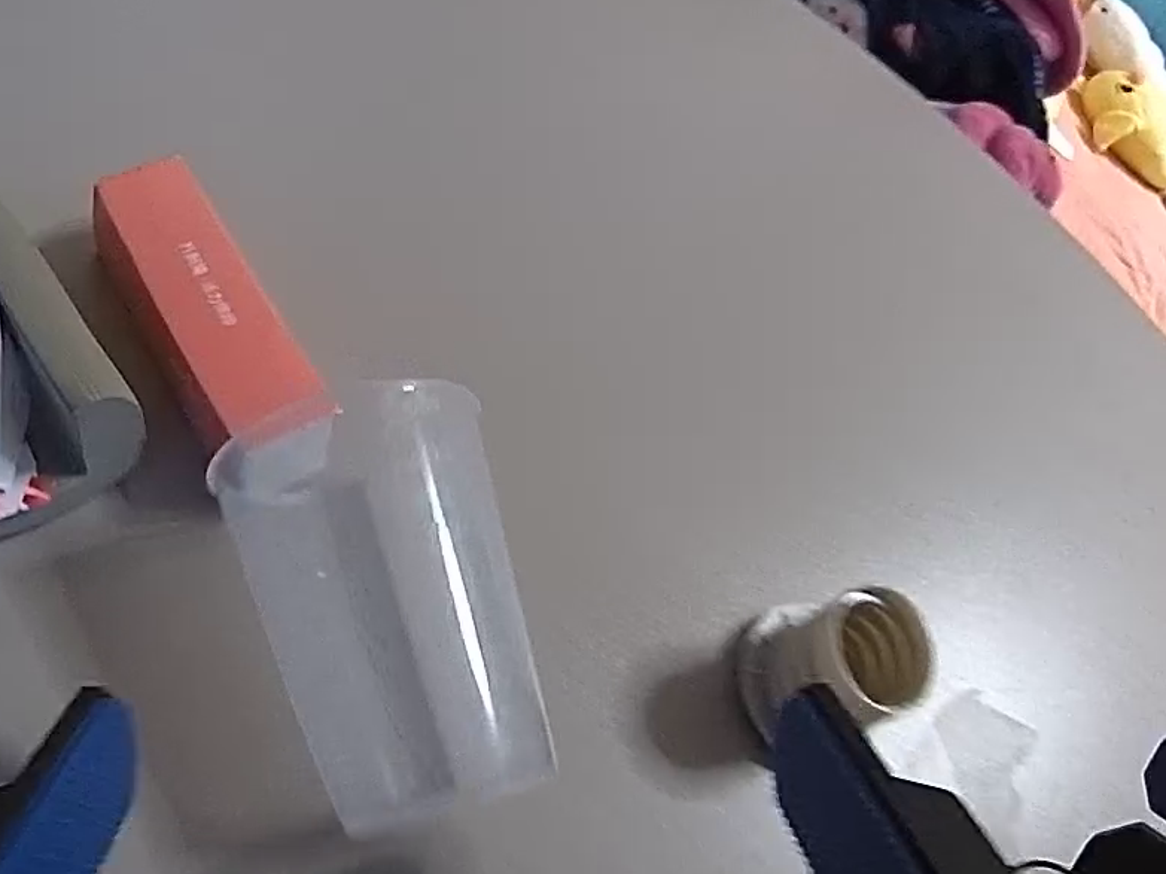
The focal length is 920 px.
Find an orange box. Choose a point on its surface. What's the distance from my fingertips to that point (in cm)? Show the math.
Where the fingertips would meet: at (460, 717), depth: about 13.1 cm
Orange box: at (169, 253), depth: about 15.0 cm
Ahead = object depth - fingertip depth = 15.0 - 13.1 = 1.9 cm
Right of the fingertips: about -5.0 cm
Down from the fingertips: about -7.3 cm
Straight-line distance = sqrt(ahead^2 + right^2 + down^2) = sqrt(1.9^2 + (-5.0)^2 + (-7.3)^2) = 9.0 cm
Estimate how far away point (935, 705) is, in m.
0.174
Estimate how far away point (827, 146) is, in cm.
26.1
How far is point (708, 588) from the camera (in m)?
0.172
